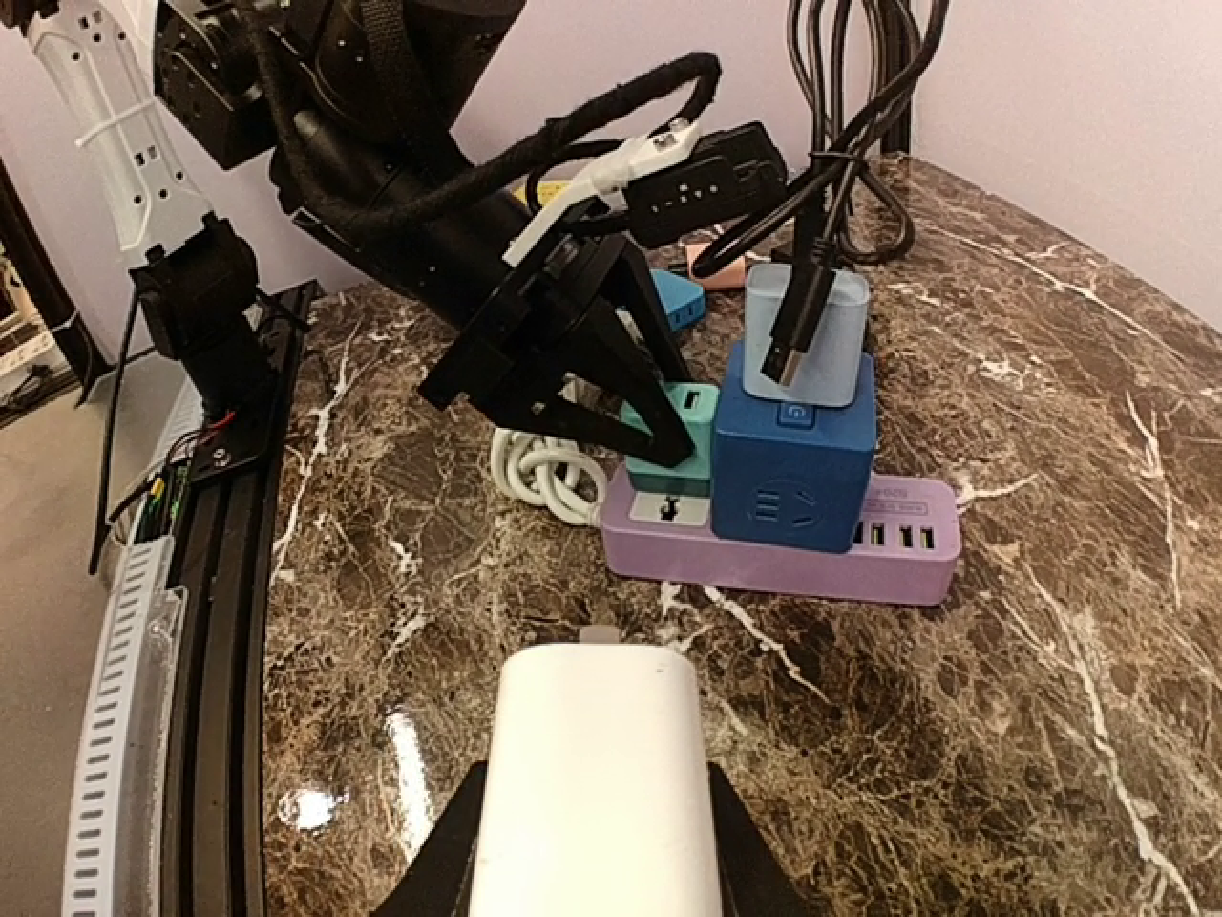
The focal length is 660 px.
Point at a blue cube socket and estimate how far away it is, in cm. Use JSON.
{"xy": [791, 463], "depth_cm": 22.3}
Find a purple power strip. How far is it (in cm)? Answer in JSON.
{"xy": [902, 562], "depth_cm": 24.3}
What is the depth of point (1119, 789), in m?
0.174
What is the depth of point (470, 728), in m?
0.254
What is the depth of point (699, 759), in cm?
7.0
